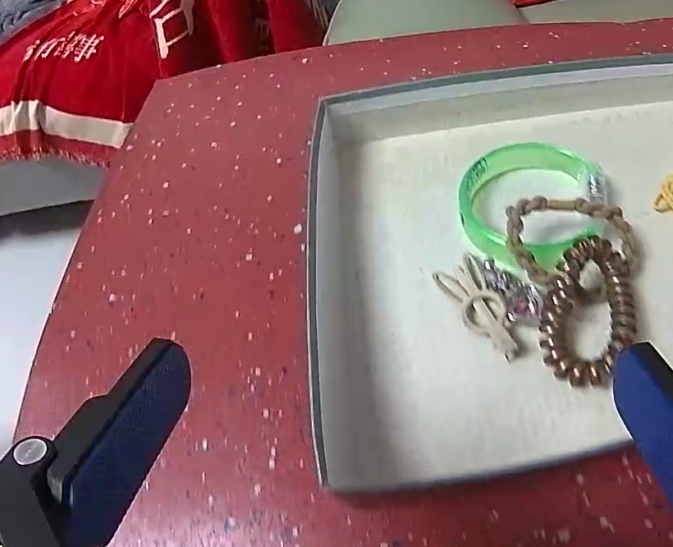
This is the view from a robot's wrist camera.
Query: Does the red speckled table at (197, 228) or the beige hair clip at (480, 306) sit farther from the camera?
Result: the red speckled table
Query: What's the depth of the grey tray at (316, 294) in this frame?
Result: 199 millimetres
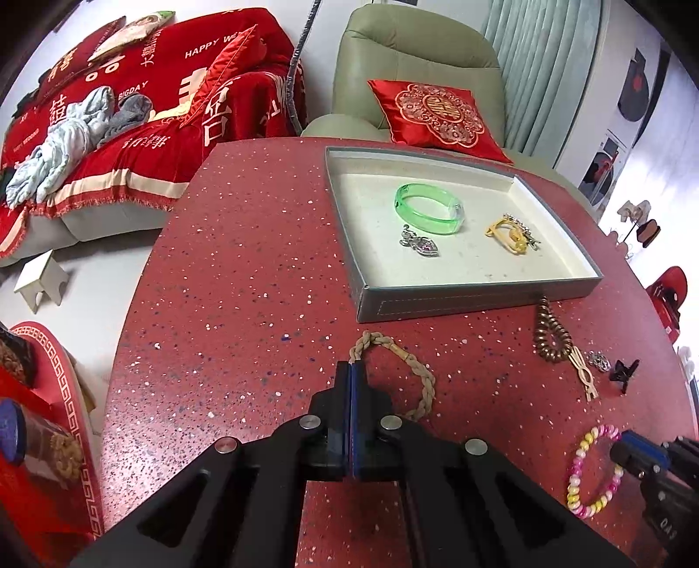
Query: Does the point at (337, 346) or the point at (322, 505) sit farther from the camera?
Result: the point at (337, 346)
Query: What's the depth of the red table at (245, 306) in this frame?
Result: 176 millimetres
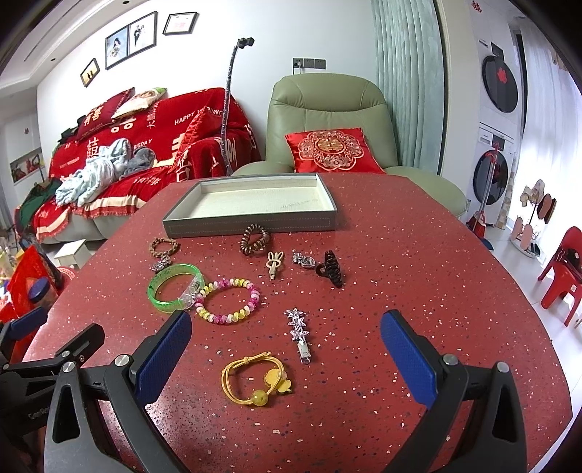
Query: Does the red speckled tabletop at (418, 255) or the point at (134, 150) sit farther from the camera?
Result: the point at (134, 150)
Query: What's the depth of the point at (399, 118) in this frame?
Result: 1108 millimetres
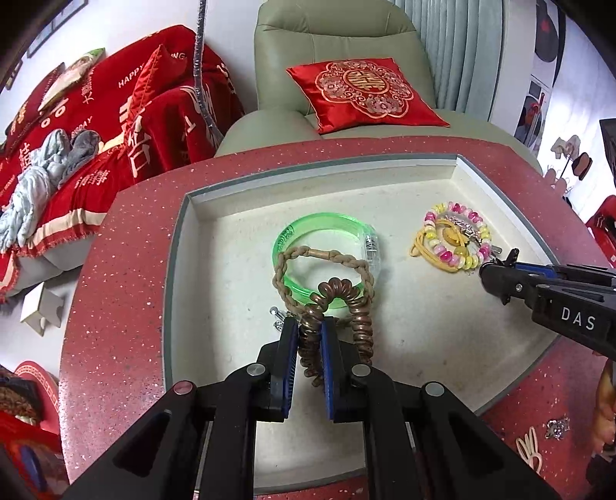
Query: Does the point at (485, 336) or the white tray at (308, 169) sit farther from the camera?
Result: the white tray at (308, 169)
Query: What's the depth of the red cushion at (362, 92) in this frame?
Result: 542 millimetres
